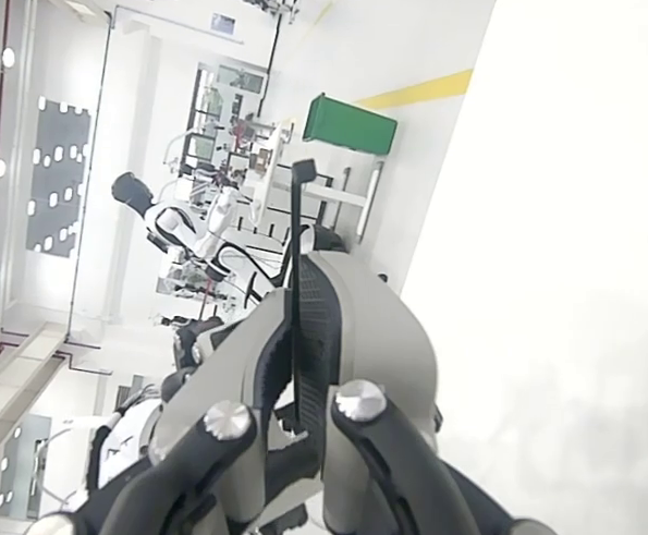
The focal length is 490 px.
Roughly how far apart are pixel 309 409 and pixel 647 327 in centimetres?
20.7

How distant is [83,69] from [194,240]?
191.13 inches

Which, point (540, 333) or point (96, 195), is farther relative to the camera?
point (96, 195)

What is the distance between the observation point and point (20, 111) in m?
6.002

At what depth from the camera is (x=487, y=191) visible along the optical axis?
1.368 feet

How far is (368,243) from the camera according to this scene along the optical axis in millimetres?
2742

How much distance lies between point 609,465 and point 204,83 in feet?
22.013

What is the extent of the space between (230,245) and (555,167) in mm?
2713

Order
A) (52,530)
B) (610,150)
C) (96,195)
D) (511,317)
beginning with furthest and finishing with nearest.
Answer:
(96,195) > (511,317) > (610,150) > (52,530)

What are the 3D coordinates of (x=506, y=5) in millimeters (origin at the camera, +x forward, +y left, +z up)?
(468, -166, 240)

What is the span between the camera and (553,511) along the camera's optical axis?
0.271 m

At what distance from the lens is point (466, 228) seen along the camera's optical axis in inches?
17.01

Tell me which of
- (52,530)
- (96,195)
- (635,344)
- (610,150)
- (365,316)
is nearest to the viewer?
(52,530)

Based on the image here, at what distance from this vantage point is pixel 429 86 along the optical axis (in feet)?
7.987

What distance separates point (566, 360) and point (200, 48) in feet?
22.527

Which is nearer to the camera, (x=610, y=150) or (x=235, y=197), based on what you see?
(x=610, y=150)

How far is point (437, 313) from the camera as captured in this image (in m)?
0.444

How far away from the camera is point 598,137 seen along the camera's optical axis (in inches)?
12.35

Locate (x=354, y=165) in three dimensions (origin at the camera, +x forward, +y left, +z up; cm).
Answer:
(315.2, -17.9, 64.5)

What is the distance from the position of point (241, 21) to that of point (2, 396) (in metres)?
5.504

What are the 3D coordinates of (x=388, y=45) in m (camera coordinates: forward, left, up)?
(3.171, -0.394, 1.408)

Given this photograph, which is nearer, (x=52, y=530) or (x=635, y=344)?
(x=52, y=530)

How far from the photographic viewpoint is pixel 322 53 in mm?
4854
